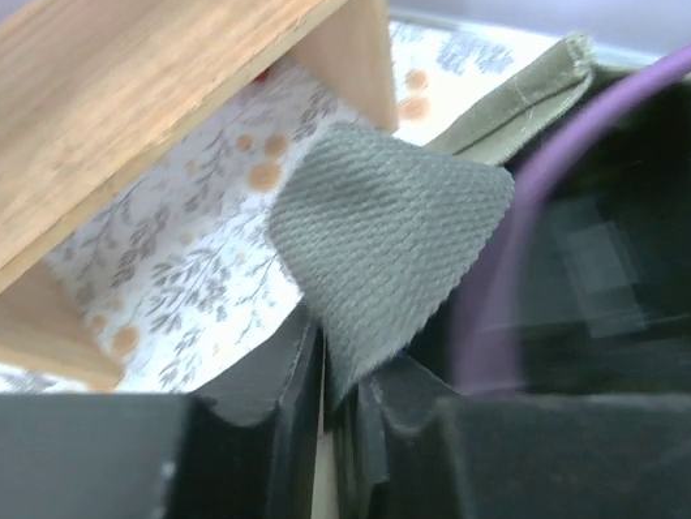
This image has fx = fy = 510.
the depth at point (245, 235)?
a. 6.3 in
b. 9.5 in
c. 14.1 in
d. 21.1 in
d
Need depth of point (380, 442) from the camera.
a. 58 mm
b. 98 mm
a
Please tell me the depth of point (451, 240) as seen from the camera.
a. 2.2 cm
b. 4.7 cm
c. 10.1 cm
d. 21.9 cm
c
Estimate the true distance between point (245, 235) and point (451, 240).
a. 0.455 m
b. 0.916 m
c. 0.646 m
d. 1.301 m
a
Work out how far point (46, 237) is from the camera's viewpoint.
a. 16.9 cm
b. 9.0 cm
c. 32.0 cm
c
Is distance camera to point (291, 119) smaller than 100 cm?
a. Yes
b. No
a
